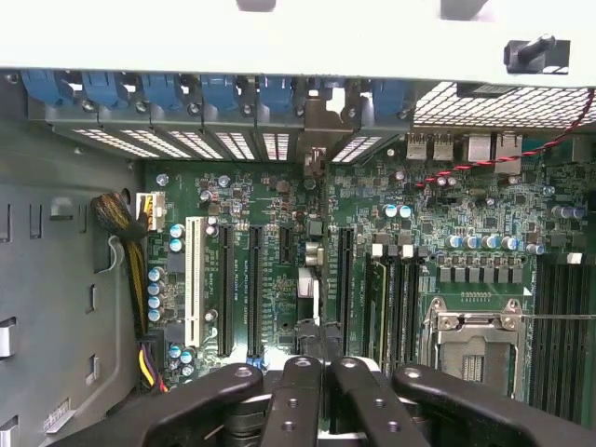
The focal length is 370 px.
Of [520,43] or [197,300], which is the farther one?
[197,300]

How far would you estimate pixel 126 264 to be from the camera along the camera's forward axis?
0.233 m

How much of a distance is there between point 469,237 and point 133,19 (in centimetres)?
23.3

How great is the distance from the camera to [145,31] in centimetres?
9.9

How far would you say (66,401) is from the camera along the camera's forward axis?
0.566 ft

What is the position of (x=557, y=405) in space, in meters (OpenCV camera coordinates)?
(0.190, 0.129, 0.264)

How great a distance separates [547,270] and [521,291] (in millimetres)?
23

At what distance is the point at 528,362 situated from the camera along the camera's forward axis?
0.861ft

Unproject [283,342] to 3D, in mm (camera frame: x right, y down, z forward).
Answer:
(-9, 80, 256)

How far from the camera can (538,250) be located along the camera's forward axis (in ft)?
0.830

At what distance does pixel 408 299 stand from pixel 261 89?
0.184 meters

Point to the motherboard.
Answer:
(279, 213)

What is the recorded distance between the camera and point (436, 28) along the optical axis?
10.3 centimetres

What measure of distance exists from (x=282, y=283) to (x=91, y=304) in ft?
0.382

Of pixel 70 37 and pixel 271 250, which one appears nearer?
pixel 70 37

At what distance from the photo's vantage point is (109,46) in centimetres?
10.0

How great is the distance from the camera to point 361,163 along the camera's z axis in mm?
251

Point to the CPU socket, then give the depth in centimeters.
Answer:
(475, 345), 25.9 centimeters
